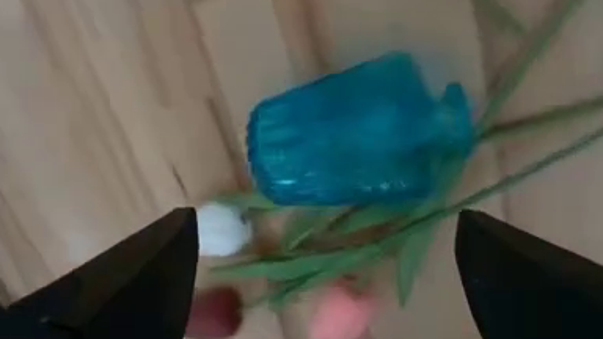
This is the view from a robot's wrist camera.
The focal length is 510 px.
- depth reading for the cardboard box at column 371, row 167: Not in view.
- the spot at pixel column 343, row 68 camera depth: 26 centimeters.
